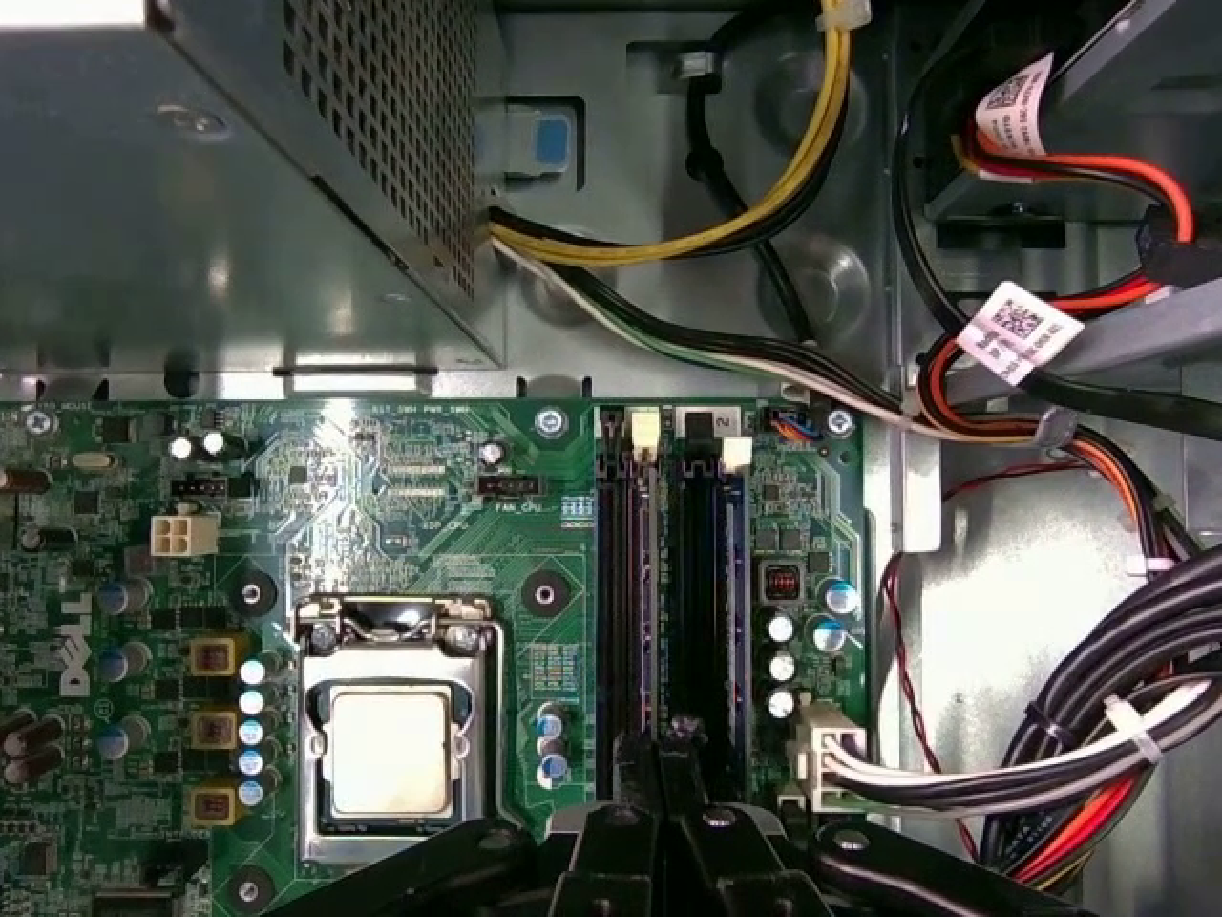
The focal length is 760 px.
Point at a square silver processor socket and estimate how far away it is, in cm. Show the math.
Location: (388, 765)
Endpoints: (387, 686), (387, 818)
Size in pixels = 818 − 686 = 132 px
True size ≈ 3.2 cm
Depth = focal length × true size ÷ size in pixels = 760 × 3.2 ÷ 132 = 18.4 cm
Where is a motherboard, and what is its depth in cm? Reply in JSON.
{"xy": [312, 635], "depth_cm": 19.0}
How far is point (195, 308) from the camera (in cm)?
13.3
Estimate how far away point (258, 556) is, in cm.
19.3
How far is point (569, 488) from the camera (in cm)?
19.3
